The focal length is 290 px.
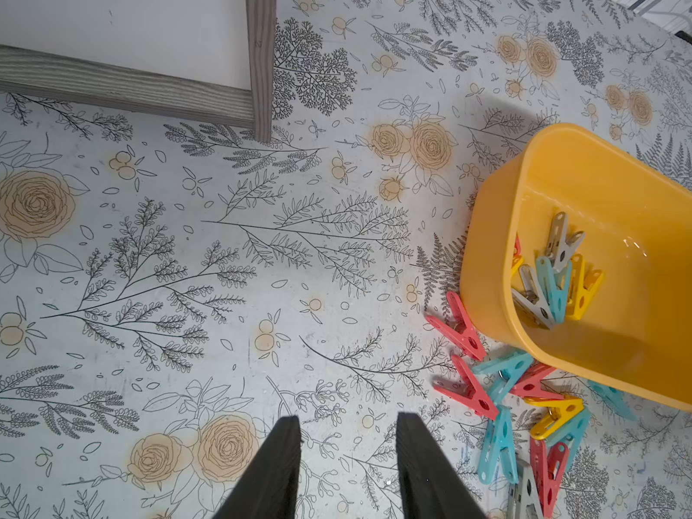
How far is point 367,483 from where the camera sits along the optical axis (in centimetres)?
20.8

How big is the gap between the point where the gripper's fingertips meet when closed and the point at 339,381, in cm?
12.0

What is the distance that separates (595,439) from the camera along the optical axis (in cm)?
26.8

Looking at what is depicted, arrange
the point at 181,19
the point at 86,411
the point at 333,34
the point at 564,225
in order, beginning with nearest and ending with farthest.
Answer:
1. the point at 181,19
2. the point at 86,411
3. the point at 333,34
4. the point at 564,225

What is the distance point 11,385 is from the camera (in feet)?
0.525

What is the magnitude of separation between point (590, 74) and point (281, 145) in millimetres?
341

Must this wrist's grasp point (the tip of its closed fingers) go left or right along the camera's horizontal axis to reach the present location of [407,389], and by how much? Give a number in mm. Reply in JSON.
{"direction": "right", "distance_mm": 48}

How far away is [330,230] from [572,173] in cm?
21.3

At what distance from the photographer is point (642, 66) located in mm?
340

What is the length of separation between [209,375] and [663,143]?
0.511m

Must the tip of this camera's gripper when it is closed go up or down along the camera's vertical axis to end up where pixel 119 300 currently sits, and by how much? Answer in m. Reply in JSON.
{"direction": "up", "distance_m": 0.027}

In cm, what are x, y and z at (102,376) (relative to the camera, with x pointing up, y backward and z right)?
(-6.5, -17.2, -14.6)

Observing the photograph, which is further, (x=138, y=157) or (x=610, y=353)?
(x=610, y=353)

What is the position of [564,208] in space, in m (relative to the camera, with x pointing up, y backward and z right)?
(0.046, -0.280, 0.207)

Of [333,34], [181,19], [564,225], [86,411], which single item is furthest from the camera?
[564,225]

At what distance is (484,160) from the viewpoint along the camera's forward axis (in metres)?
0.265

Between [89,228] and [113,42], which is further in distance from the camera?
[89,228]

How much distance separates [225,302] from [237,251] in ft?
0.111

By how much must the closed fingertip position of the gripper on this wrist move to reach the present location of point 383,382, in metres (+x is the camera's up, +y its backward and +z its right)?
(-0.036, -0.124, 0.029)

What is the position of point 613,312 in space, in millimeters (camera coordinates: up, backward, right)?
(-47, -283, 257)

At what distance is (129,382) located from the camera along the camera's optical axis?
176mm

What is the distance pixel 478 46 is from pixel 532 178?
12.7cm

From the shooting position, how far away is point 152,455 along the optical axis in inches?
6.88

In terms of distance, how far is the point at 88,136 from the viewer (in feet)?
0.595

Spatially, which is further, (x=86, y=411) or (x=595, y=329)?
(x=595, y=329)

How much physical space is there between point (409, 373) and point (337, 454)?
75 mm

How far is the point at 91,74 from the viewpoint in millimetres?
165
